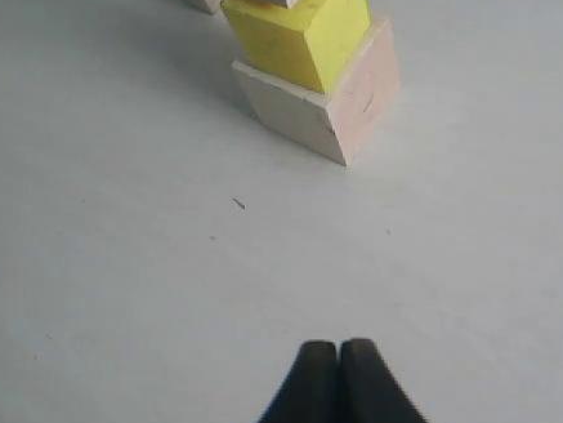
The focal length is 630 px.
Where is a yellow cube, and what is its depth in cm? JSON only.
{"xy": [302, 43], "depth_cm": 36.1}
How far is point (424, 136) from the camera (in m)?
0.467
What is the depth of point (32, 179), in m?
0.523
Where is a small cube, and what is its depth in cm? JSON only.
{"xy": [327, 123], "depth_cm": 41.7}
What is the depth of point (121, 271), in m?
0.471
